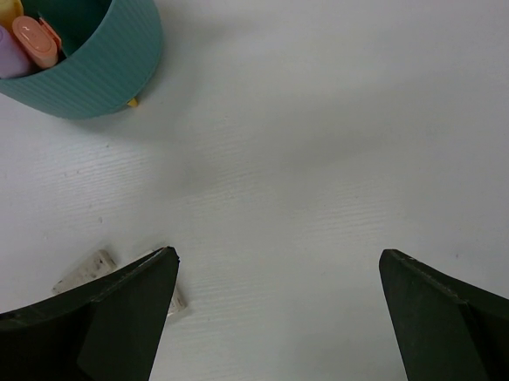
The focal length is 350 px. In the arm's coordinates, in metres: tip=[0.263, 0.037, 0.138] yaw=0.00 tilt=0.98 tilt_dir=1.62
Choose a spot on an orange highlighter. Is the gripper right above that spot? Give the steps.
Orange highlighter: pixel (39, 41)
Spot straight below the gripper: (291, 253)
Gap right in the picture: about -0.141 m
Gap up in the picture: about 0.124 m
Picture right, in the arm's axes = (cos(yaw), sin(yaw)) = (cos(0.00), sin(0.00)) = (1.000, 0.000)
Picture up, in the arm's axes = (-sin(yaw), cos(yaw)) = (0.000, 1.000)
Move = gap right * picture right + gap up * picture up = -0.141 * (1.000, 0.000) + 0.124 * (0.000, 1.000) = (-0.141, 0.124) m
Goal = tip + move = (0.263, 0.037) + (-0.141, 0.124) = (0.122, 0.161) m
Length of the move = sqrt((-0.141)^2 + 0.124^2) = 0.188 m
Lined up (within 0.02 m)? 0.188 >= 0.02, so no
